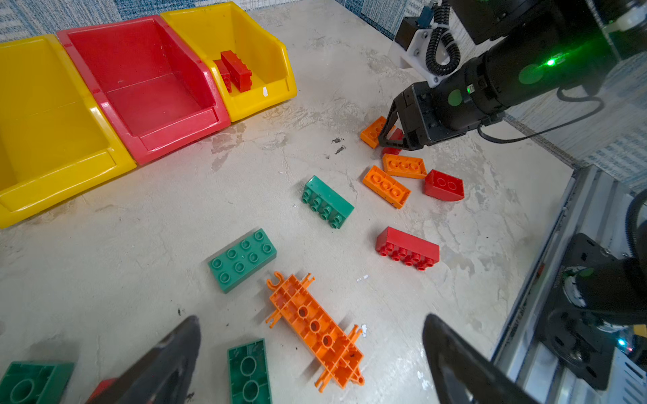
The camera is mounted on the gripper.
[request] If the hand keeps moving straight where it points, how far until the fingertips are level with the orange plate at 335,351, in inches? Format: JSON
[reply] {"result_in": 2.5}
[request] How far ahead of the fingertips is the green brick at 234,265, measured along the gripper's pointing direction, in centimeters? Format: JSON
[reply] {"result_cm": 11.6}
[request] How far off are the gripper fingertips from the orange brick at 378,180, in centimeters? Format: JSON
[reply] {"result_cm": 26.6}
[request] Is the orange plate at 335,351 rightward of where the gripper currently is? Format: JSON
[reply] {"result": true}
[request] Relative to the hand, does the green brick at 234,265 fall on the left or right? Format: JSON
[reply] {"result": "left"}
